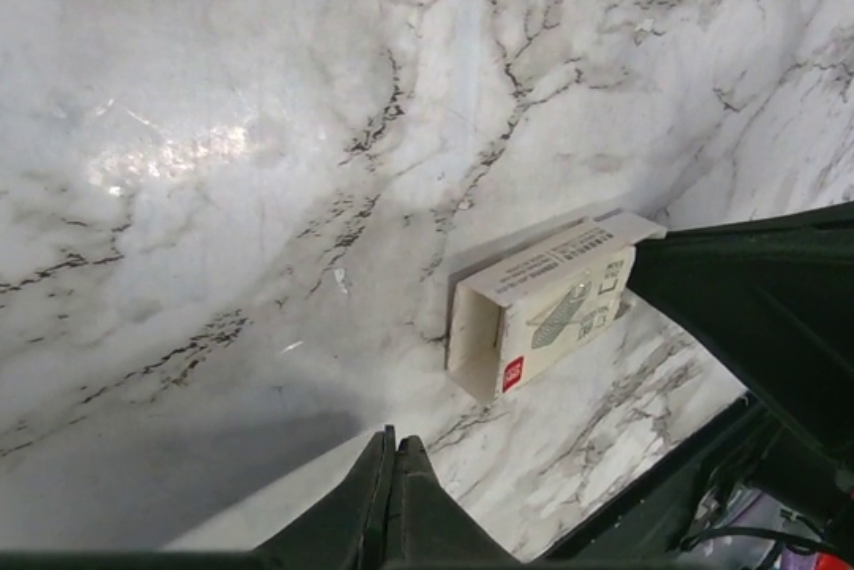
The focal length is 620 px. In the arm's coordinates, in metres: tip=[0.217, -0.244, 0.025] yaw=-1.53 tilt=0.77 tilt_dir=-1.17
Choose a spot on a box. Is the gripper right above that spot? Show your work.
Box: at (543, 301)
Going straight down, the gripper lands at: (365, 422)
Gap right in the image ≈ 0.041 m
Gap up in the image ≈ 0.026 m
Image right, in the arm's axes = (cos(yaw), sin(yaw)) = (cos(-1.53), sin(-1.53)) = (0.041, -0.999)
Image up, in the arm's axes = (-sin(yaw), cos(yaw)) = (0.999, 0.041)
Move = gap right × image right + gap up × image up = 0.041 × (0.041, -0.999) + 0.026 × (0.999, 0.041) = (0.028, -0.040) m
Target = tip + move = (0.217, -0.244) + (0.028, -0.040) = (0.245, -0.284) m
Length of the move = √(0.028² + (-0.040)²) = 0.049 m
Lined up (within 0.02 m)? 0.049 ≥ 0.02, so no
